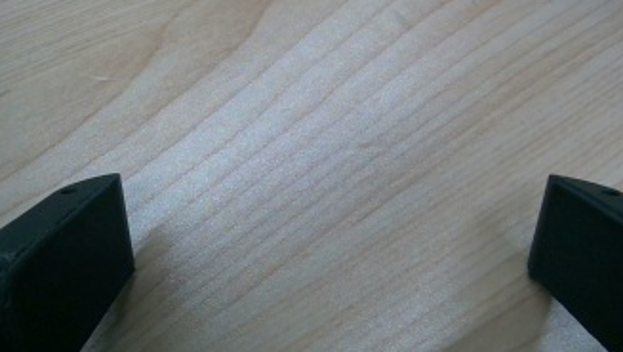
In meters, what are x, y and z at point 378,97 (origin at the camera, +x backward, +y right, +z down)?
(-0.116, 0.018, -0.022)

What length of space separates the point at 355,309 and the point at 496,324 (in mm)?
31

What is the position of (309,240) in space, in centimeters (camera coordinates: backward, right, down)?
(-9.8, -0.1, 1.5)

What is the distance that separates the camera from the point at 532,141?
4.40 inches

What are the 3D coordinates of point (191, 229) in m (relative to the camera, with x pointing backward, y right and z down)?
(-0.098, -0.029, 0.013)

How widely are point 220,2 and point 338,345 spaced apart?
0.348ft

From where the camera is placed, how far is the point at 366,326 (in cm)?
9.0

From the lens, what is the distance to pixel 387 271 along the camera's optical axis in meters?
0.10

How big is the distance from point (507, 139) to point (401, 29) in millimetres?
46

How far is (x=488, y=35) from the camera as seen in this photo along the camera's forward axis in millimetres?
128

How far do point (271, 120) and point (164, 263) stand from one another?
4.6 cm

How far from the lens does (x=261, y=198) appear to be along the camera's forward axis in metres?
0.10

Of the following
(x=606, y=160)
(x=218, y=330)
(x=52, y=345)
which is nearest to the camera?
(x=52, y=345)

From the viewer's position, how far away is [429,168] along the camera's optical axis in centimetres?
10.7

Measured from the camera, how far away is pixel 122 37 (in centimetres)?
12.3

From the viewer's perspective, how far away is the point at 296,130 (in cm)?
11.1

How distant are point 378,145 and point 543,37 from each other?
0.07 metres

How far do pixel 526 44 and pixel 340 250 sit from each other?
0.09 metres

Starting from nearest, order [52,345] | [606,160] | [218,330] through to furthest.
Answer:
[52,345] → [218,330] → [606,160]

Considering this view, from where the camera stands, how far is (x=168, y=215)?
0.10 meters

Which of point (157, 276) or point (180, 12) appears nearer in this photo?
point (157, 276)

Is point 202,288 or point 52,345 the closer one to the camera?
point 52,345
